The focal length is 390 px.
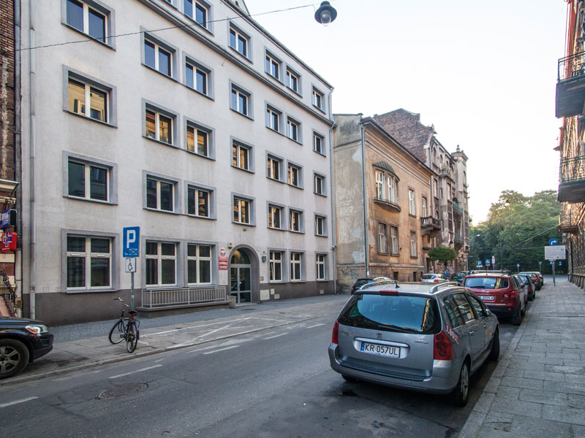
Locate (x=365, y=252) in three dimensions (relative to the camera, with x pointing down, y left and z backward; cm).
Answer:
(240, -517, -2765)

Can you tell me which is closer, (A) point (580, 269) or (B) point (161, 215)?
(B) point (161, 215)

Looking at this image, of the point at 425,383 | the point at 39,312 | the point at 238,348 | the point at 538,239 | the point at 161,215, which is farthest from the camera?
the point at 538,239

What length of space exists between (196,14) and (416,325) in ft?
65.1

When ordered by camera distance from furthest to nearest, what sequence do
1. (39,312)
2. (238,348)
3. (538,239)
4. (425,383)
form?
(538,239) → (39,312) → (238,348) → (425,383)

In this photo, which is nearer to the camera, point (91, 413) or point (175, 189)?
point (91, 413)

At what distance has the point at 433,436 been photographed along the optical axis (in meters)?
4.04

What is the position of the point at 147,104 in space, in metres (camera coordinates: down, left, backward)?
(-4.83, 6.11, -16.80)

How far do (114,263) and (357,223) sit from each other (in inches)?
695

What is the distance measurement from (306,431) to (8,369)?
5.91m

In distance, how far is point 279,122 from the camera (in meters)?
24.7

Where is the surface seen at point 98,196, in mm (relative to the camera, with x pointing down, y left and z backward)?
(-853, 7138, -14750)

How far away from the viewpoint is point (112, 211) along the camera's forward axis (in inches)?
587

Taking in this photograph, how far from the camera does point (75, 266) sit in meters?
13.8

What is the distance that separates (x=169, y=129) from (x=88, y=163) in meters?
4.35

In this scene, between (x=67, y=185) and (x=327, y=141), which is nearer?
(x=67, y=185)

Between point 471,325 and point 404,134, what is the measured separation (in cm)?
4368

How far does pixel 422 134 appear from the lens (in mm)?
45113

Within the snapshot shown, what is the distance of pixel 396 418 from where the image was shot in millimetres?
4474

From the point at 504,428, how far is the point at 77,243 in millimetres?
13911

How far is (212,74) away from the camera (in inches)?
785

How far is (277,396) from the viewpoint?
533 centimetres

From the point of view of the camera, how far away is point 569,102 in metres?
17.3
